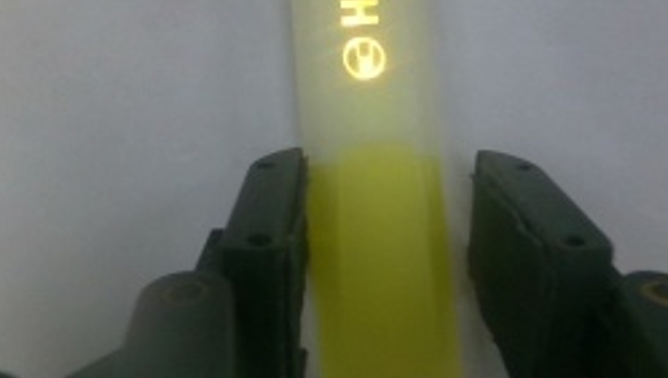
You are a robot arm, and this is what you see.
<question>Which is nearer to us in this shot, pixel 366,298 or pixel 452,213?</question>
<answer>pixel 366,298</answer>
<question>How far is the highlighter at pixel 374,172 from me, looking through this camera?</question>
<answer>approx. 0.087 meters</answer>
<question>Tell me the distance between pixel 309,180 and the highlighter at pixel 374,172.</question>
<answer>approx. 0.010 meters</answer>
<question>Tell me how far into the scene pixel 22,148 sits, measured from the camera.</question>
<answer>approx. 0.115 meters</answer>
